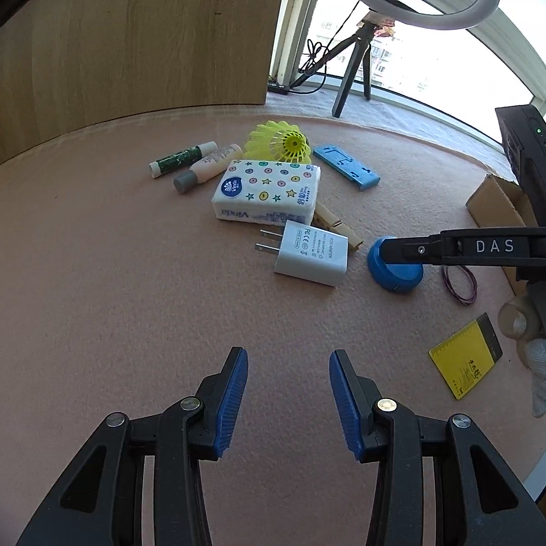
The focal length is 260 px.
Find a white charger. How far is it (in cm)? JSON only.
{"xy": [313, 255], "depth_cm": 16.7}
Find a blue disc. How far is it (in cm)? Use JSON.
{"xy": [395, 277], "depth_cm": 18.3}
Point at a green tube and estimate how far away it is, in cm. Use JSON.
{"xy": [185, 158], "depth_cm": 21.1}
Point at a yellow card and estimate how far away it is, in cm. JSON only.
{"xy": [468, 355], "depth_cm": 17.9}
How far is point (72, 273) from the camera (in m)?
0.148
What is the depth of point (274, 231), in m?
0.198
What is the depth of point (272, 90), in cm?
35.7
